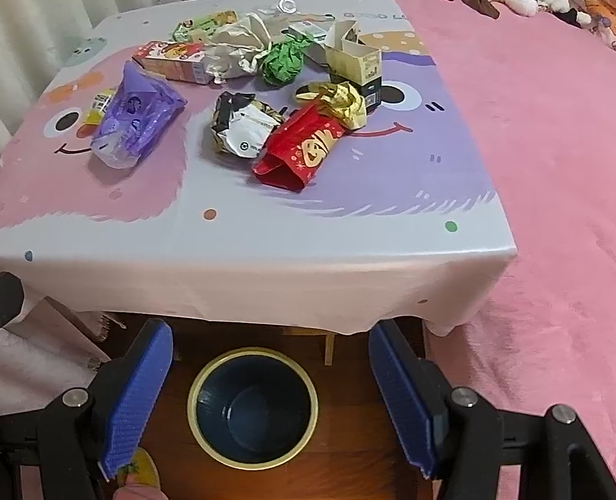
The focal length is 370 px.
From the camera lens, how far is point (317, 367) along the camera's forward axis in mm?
856

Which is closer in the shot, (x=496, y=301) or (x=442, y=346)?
(x=496, y=301)

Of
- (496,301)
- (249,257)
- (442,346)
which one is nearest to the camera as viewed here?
(249,257)

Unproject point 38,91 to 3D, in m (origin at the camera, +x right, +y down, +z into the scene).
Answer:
(-0.506, -0.296, 0.503)

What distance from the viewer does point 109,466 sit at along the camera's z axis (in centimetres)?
6.8

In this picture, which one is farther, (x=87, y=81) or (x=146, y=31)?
(x=146, y=31)

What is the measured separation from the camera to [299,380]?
25.56 inches

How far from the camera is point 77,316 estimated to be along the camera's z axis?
0.70m

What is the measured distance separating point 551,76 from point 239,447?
118.4cm

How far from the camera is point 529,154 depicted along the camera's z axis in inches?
22.16

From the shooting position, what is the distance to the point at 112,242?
0.31 m

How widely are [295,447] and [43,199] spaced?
540mm

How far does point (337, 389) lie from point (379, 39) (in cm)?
74.0

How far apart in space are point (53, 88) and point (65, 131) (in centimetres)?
16.2

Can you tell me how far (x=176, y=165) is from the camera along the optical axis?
36.3 centimetres

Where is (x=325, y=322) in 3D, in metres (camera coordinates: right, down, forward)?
(0.020, 0.080, 0.398)

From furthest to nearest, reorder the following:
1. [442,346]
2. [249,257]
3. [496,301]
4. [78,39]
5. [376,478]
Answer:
1. [376,478]
2. [78,39]
3. [442,346]
4. [496,301]
5. [249,257]

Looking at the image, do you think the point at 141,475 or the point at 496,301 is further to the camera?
the point at 141,475

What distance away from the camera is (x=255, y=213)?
32.9cm

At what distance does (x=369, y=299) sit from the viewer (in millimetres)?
358

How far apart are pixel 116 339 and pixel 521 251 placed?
895 millimetres

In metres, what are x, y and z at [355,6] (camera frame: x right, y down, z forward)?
(0.101, -0.456, 0.578)

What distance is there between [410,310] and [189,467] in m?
0.68
